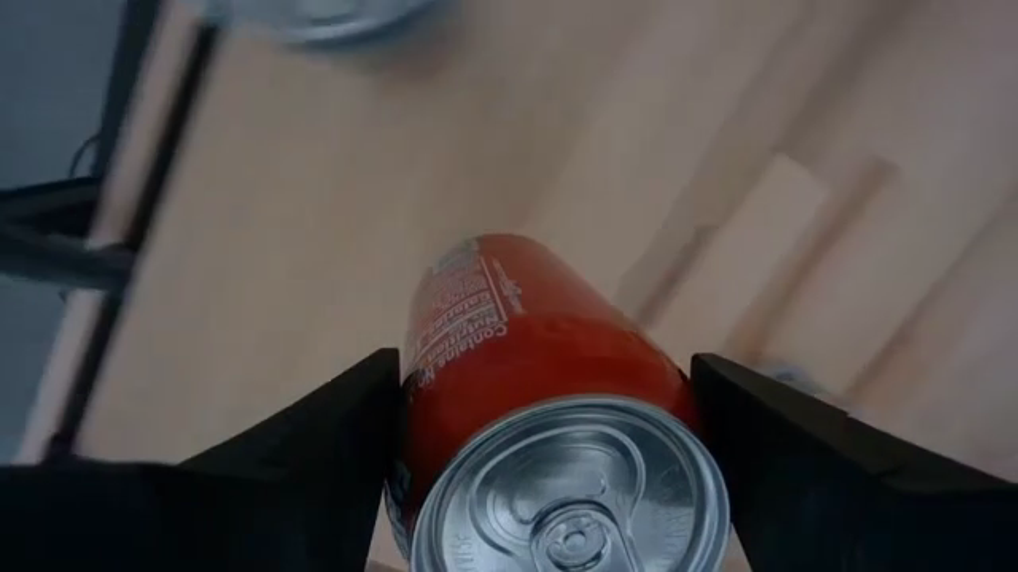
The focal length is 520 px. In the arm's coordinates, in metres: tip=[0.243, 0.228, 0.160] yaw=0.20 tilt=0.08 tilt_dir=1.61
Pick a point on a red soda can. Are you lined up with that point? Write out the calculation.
Red soda can: at (557, 463)
Where the gripper would land: (559, 380)
Error right in the picture ≈ -0.004 m
Error up in the picture ≈ 0.001 m
Picture right, in the arm's axes = (cos(yaw), sin(yaw)) = (cos(0.20), sin(0.20)) = (0.980, 0.199)
Picture up, in the arm's axes = (-sin(yaw), cos(yaw)) = (-0.199, 0.980)
Move = error right × picture right + error up × picture up = -0.004 × (0.980, 0.199) + 0.001 × (-0.199, 0.980) = (-0.004, 0.000) m
Goal = tip + move = (0.243, 0.228) + (-0.004, 0.000) = (0.239, 0.228) m
Distance to move = √((-0.004)² + 0.000²) = 0.004 m
Lined up (within 0.02 m)? 0.004 < 0.02, so yes
